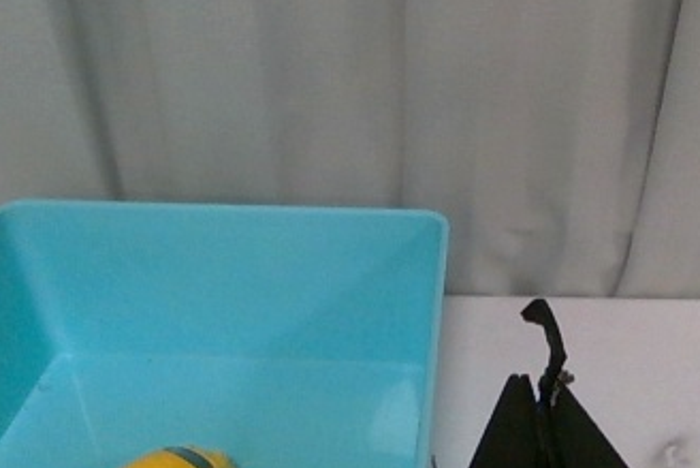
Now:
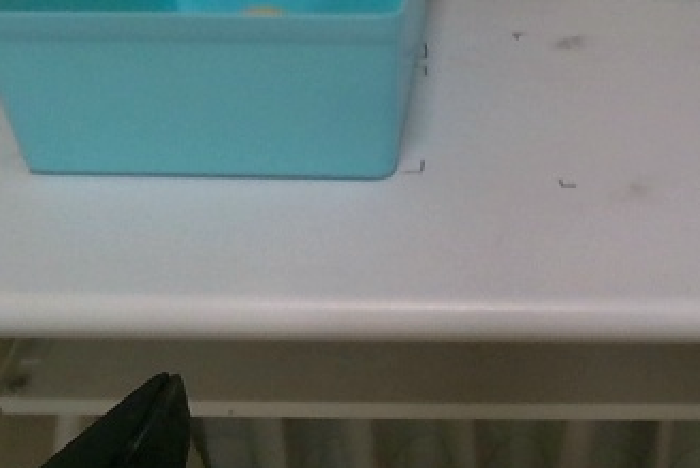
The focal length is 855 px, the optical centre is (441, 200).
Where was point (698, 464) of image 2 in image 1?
out of view
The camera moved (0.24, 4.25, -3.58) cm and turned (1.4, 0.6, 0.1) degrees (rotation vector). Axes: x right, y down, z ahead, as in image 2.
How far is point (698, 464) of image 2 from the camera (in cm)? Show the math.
In image 1: out of view, so can't triangulate
Depth by eye ≈ 94.3 cm
